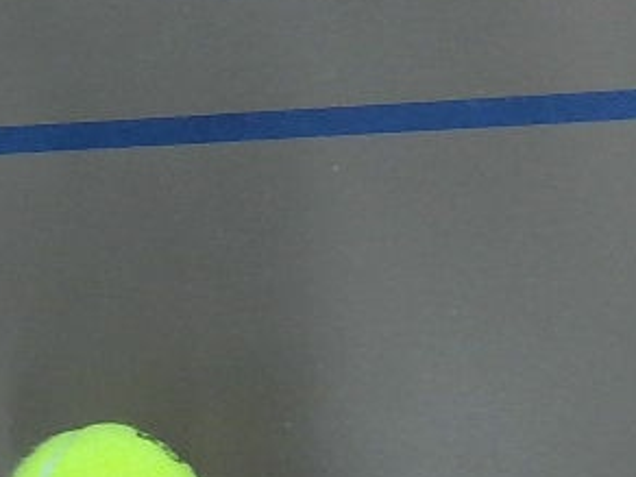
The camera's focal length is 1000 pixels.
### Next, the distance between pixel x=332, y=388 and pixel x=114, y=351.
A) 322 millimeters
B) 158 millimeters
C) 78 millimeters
C

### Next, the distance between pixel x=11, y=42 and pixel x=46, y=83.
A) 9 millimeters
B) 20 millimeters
B

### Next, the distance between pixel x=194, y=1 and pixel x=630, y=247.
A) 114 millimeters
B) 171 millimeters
B

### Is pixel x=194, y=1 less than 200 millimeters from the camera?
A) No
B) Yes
A

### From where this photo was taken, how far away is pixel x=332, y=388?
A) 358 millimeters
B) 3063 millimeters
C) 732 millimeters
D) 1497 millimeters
A

